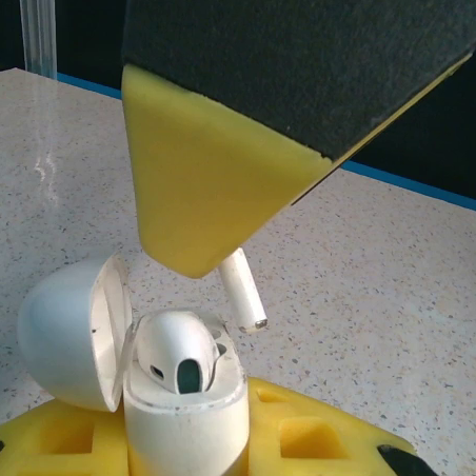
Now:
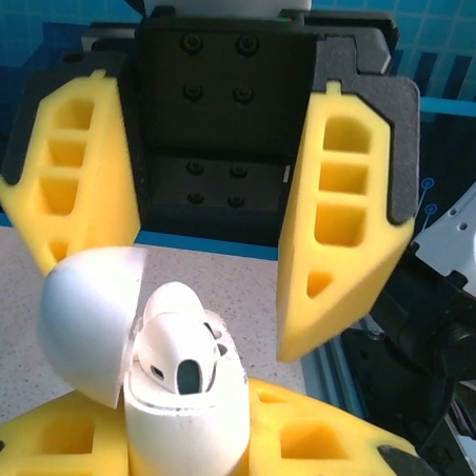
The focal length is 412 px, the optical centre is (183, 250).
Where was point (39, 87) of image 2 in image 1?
moved
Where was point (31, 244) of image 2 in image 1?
moved
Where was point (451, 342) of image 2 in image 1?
out of view
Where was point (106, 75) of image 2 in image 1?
moved
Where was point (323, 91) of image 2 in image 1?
moved
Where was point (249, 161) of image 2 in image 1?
moved
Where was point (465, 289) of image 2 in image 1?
out of view
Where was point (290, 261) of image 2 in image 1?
moved
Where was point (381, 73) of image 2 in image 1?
moved
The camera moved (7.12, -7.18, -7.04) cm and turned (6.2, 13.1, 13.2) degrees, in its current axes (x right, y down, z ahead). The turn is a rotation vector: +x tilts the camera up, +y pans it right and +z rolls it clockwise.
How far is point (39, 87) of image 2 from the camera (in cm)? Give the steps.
Match in image 1: it moved, so can't triangulate
Depth by eye ≈ 11.1 cm
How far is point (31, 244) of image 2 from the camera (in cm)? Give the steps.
Match in image 1: it moved, so can't triangulate
Depth by eye ≈ 9.6 cm
